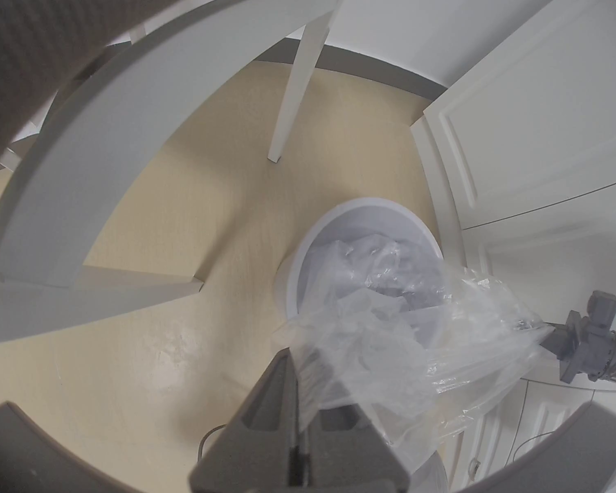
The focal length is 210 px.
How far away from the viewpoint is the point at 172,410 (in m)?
0.324

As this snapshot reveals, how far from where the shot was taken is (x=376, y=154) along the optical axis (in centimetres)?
57.9

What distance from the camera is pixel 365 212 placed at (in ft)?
0.843

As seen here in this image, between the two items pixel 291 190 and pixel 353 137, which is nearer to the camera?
pixel 291 190

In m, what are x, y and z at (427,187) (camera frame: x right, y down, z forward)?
(0.393, -0.190, 0.628)

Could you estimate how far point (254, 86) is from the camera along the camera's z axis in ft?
1.603

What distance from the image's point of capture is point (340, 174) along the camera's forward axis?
526mm

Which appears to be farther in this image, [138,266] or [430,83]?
[430,83]

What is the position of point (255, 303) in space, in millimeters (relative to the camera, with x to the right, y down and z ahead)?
(-107, 117, 416)

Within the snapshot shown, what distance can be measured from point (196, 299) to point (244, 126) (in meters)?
0.416

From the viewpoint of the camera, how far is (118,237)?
0.341 meters

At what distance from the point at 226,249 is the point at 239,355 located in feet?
0.724

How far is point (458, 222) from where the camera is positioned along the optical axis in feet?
1.751

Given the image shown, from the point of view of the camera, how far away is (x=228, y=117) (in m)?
0.454

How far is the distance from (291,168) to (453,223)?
48.9 cm

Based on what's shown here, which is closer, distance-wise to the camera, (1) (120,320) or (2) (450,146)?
(1) (120,320)

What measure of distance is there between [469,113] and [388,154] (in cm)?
26.4

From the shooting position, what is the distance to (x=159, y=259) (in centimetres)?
36.7

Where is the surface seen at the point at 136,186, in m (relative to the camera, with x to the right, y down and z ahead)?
(-0.374, -0.130, 0.365)

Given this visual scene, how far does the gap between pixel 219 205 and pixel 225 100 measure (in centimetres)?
30.0

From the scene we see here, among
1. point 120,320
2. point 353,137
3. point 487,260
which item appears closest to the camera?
point 120,320

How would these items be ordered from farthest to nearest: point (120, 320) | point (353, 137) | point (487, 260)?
point (353, 137), point (487, 260), point (120, 320)

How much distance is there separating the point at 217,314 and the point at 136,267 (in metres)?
0.194
